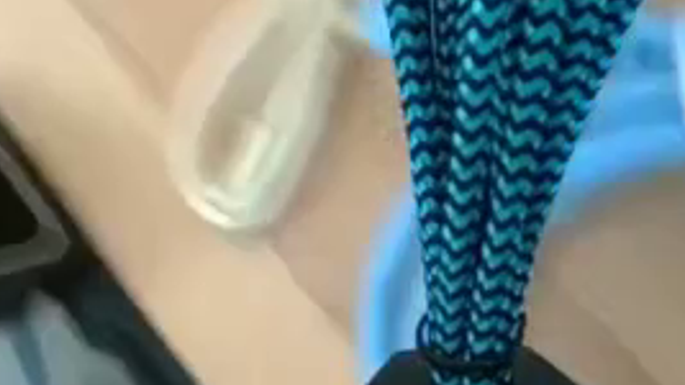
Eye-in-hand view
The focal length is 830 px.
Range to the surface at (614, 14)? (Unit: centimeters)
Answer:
7.5
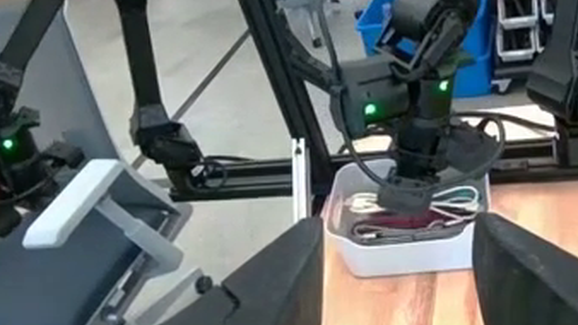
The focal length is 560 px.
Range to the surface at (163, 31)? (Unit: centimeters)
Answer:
457.9
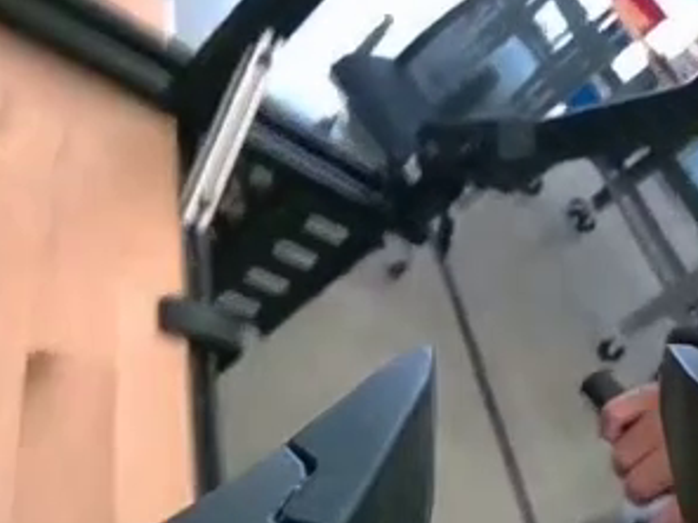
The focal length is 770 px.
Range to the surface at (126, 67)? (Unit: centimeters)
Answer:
60.1
